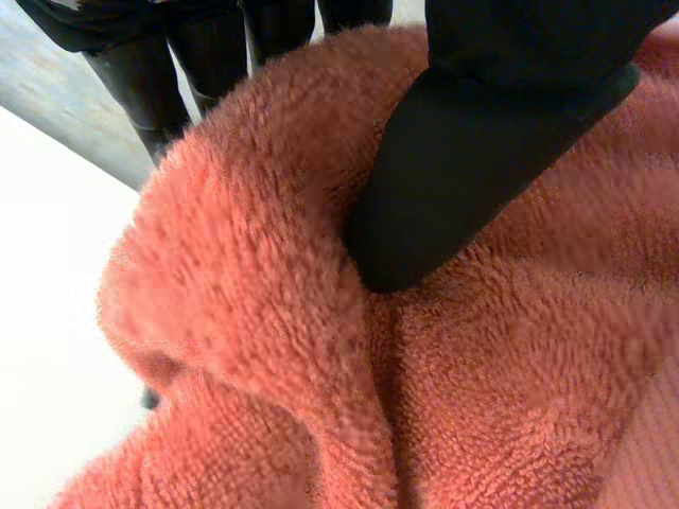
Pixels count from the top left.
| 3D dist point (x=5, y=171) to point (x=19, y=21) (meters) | 0.180 |
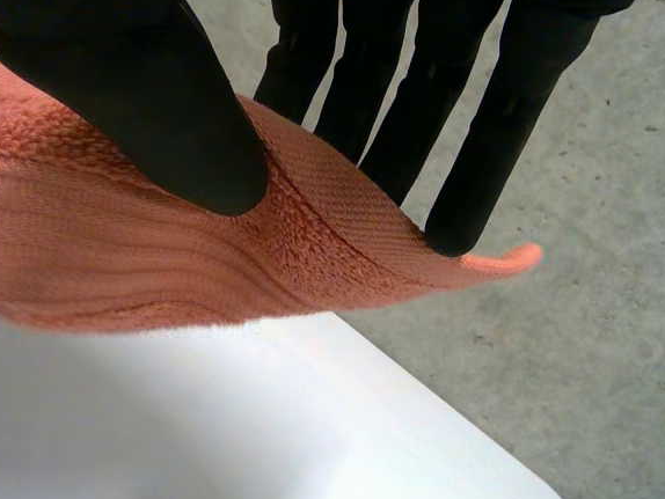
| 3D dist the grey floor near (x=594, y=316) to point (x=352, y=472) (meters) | 0.390 |
